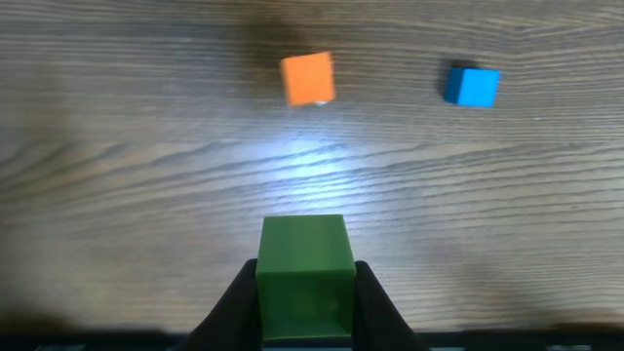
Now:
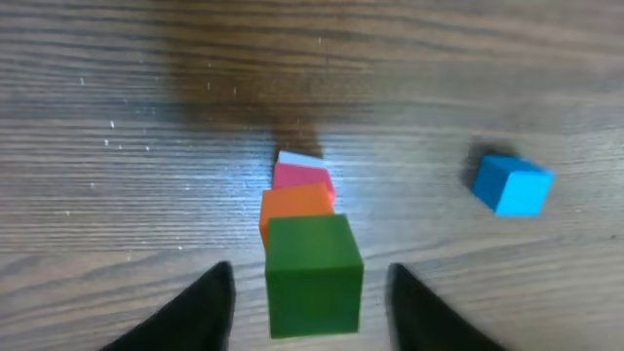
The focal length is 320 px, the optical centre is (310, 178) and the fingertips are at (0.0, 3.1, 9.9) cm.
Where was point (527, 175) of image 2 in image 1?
[478, 71]
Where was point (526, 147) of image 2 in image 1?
[482, 61]
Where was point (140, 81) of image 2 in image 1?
[207, 9]
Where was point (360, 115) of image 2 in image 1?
[356, 35]
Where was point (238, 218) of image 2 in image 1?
[267, 116]
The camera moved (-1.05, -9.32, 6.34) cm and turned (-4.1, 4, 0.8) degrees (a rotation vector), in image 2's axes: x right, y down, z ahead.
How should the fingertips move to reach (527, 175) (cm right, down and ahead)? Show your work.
In image 1: (478, 71)
Lens distortion: small
With the camera's turn undone = (478, 71) rotated by (4.1, -4, -0.8) degrees = (453, 47)
Shift in y = 47 − 175 = -128 px
Pixels from centre = 47 − 178 = -131 px
Depth = (focal length × move down − pixels from centre × move ahead) ÷ shift = (320 × (-9.32) − (-131) × 6.34) ÷ (-128) = (-2982.4 − (-830.54)) ÷ (-128) = -2151.86 ÷ (-128) = 16.8 cm
Right of the camera = (x − centre x) × depth ÷ focal length = (527 − 310) × 16.8 ÷ 320 = 11.4 cm
Down from the camera = (y − centre y) × depth ÷ focal length = (175 − 178) × 16.8 ÷ 320 = -0.2 cm
From the fingertips = (right, down, depth) − fingertips = (11.4, -0.2, 16.8) − (0.0, 3.1, 9.9) = (11.4, -3.3, 6.9) cm
Would the fingertips close on that exact spot? no
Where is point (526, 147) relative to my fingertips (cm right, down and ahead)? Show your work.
In image 1: (482, 61)
Lens distortion: small
With the camera's turn undone = (482, 61) rotated by (4.1, -4, -0.8) degrees = (457, 37)
Shift in y = 37 − 147 = -110 px
Pixels from centre = 37 − 178 = -141 px
Depth = (focal length × move down − pixels from centre × move ahead) ÷ shift = (320 × (-9.32) − (-141) × 6.34) ÷ (-110) = (-2982.4 − (-893.94)) ÷ (-110) = -2088.46 ÷ (-110) = 19.0 cm
Right of the camera = (x − centre x) × depth ÷ focal length = (526 − 310) × 19.0 ÷ 320 = 12.8 cm
Down from the camera = (y − centre y) × depth ÷ focal length = (147 − 178) × 19.0 ÷ 320 = -1.8 cm
From the fingertips = (right, down, depth) − fingertips = (12.8, -1.8, 19.0) − (0.0, 3.1, 9.9) = (12.8, -4.9, 9.1) cm
Would the fingertips close on that exact spot? no
